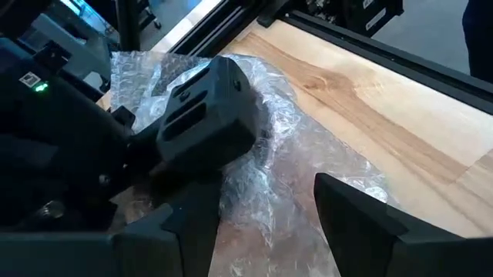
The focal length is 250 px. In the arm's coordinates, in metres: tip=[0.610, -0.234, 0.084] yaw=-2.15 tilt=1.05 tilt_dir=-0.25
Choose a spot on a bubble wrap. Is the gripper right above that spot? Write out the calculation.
Bubble wrap: pixel (263, 198)
Going straight down, the gripper lands at: (327, 233)
Error right in the picture ≈ -0.005 m
Error up in the picture ≈ -0.006 m (measured parallel to the ground, though from here the point appears above the landing spot)
Picture right, in the arm's axes = (cos(yaw), sin(yaw)) = (cos(-2.15), sin(-2.15)) = (-0.547, -0.837)
Picture up, in the arm's axes = (-sin(yaw), cos(yaw)) = (0.837, -0.547)
Move = error right · picture right + error up · picture up = -0.005 · (-0.547, -0.837) + (-0.006) · (0.837, -0.547) = (-0.002, 0.007) m
Goal = tip + move = (0.610, -0.234) + (-0.002, 0.007) = (0.608, -0.227) m
Distance to move = √((-0.002)² + 0.007²) = 0.007 m
Lined up (within 0.02 m)? 0.007 < 0.02, so yes
